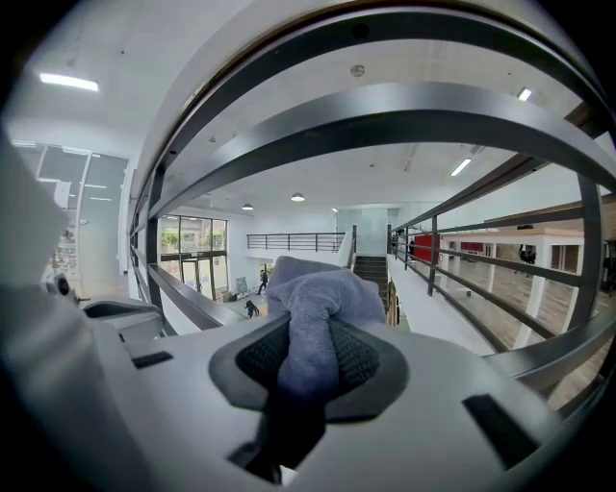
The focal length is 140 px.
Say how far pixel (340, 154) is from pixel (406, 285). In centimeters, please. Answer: 481.1 centimeters.
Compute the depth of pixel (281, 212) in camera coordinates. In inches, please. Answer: 324.5 inches.
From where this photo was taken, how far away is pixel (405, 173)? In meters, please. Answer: 5.145 meters.
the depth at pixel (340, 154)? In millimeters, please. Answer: 4782 millimeters.
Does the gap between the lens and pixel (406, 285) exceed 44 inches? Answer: Yes.
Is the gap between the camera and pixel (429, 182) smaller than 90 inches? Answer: No.
